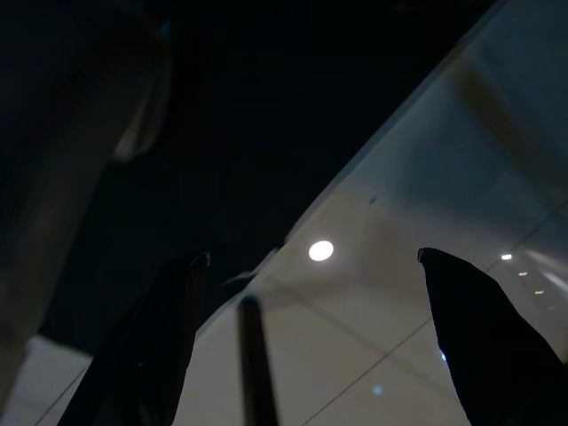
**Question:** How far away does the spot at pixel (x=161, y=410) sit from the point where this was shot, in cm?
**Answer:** about 7.2 cm

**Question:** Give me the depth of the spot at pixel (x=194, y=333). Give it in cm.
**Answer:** about 9.8 cm

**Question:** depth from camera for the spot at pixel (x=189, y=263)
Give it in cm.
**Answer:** about 10.3 cm

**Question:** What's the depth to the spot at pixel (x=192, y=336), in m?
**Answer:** about 0.093 m

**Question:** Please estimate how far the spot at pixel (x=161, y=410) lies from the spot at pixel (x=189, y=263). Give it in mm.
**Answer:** about 40 mm

